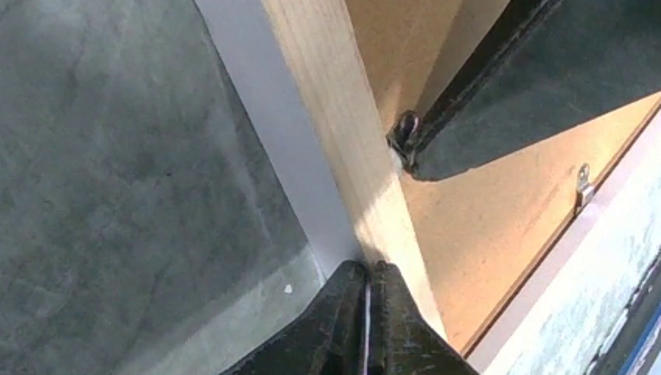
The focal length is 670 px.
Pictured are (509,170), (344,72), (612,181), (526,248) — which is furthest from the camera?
(612,181)

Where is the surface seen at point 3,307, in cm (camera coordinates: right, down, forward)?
(-5.2, 1.9, 11.2)

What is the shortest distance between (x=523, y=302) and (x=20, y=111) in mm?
178

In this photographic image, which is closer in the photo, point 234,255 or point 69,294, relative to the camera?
point 69,294

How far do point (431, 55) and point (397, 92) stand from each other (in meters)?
0.013

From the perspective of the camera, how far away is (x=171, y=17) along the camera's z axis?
4.53 inches

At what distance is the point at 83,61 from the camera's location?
10.8 centimetres

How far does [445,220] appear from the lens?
0.186 meters

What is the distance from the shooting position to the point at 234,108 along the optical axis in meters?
0.130

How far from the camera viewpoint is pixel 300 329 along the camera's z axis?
102mm

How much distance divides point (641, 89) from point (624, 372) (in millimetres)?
312

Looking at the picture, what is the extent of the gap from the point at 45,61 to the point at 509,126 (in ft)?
0.307

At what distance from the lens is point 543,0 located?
0.407ft

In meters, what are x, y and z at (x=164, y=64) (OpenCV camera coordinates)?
(-0.028, -0.021, 0.117)

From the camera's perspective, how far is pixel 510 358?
232mm

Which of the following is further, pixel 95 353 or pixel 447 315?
pixel 447 315

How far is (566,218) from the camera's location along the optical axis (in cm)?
24.4

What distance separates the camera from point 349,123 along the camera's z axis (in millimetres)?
123

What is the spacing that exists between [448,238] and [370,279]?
0.061m

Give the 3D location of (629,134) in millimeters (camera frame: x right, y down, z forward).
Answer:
(122, -22, 264)

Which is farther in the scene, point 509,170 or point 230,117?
point 509,170

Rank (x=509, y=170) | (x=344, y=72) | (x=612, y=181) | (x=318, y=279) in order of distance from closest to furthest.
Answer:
(x=344, y=72)
(x=318, y=279)
(x=509, y=170)
(x=612, y=181)

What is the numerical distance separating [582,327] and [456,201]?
0.185 metres
